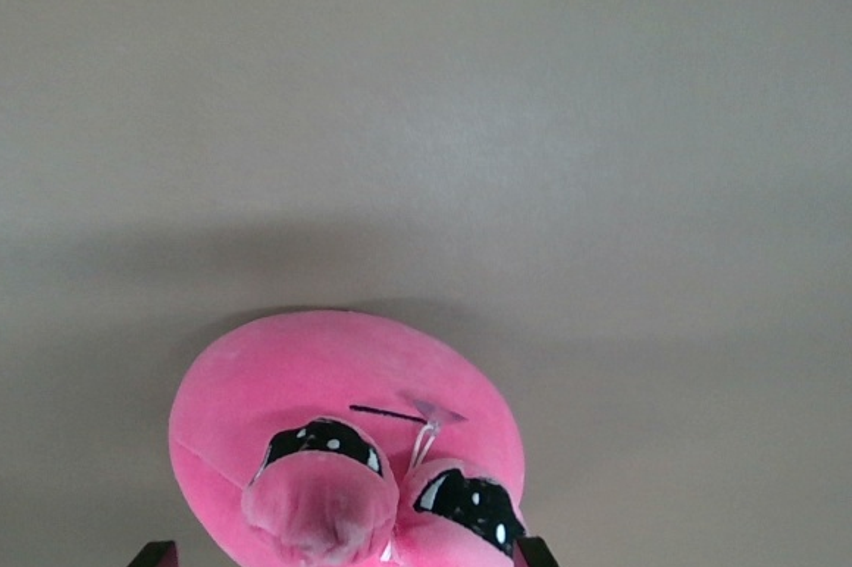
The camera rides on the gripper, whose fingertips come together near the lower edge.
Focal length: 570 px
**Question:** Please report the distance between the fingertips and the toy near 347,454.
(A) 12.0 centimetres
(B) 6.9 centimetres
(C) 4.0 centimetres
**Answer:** C

